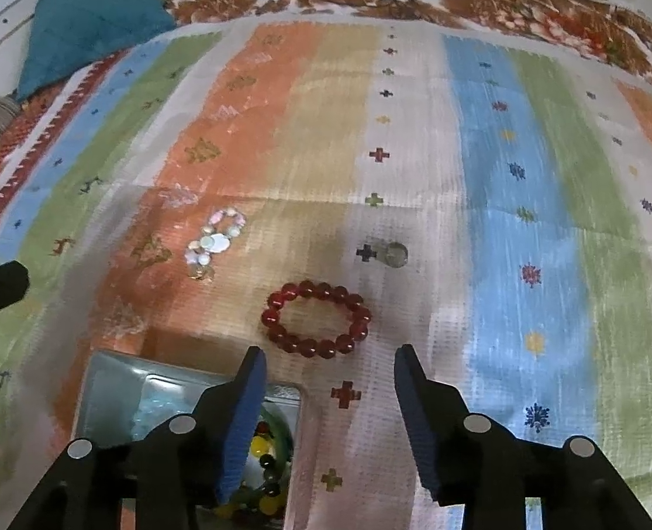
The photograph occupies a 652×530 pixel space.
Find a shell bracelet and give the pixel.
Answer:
[214, 240]

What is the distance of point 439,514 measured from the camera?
0.582 feet

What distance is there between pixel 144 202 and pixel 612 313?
1.504 ft

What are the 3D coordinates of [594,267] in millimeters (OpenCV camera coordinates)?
(243, 1, 261)

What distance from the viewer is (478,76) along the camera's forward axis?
41.6 cm

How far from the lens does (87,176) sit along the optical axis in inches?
14.72

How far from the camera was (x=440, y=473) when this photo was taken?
6.5cm

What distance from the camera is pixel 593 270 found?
0.852 ft

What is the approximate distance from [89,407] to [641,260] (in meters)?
0.484

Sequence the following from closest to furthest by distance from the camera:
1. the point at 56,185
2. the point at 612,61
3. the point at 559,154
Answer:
the point at 559,154
the point at 56,185
the point at 612,61

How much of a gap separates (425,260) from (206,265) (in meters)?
0.180

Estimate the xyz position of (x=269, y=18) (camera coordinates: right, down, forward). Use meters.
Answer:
(-0.109, -0.462, 0.554)

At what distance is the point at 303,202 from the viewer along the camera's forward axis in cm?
32.1

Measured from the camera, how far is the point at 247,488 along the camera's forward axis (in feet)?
0.622

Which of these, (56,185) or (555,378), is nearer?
(555,378)

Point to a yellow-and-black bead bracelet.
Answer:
[266, 479]

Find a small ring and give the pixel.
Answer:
(395, 255)

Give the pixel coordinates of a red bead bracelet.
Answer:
(317,319)

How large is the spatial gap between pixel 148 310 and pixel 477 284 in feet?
0.870

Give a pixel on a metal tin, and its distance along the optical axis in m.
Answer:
(109, 374), 0.197 m

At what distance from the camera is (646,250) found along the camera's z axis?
0.264 meters

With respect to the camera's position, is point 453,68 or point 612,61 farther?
point 612,61
